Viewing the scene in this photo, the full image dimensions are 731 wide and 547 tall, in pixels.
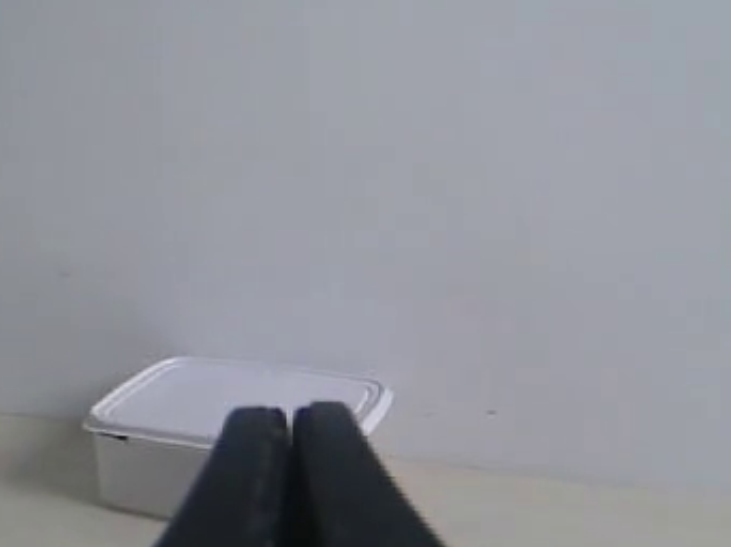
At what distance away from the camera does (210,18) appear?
2.309 feet

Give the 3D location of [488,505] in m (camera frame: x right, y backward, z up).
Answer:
(0.078, -0.708, -0.149)

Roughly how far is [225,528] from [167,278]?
699 mm

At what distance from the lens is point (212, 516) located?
0.092m

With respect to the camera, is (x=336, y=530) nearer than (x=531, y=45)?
Yes

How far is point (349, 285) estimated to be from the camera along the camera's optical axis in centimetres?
73.7

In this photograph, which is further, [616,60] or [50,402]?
[50,402]

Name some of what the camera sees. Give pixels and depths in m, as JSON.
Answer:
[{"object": "distant container", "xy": [167, 445], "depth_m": 0.671}]

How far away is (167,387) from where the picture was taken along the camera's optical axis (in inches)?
29.22

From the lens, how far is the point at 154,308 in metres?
0.785

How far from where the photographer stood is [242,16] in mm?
698

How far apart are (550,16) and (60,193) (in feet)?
1.245

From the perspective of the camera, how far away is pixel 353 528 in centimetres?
9.0

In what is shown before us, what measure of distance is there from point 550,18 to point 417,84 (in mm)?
92

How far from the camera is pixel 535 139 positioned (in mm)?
672

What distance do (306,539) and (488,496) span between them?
640mm

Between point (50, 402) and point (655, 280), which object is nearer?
point (655, 280)

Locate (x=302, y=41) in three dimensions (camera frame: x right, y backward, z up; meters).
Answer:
(-0.042, -0.692, 0.155)
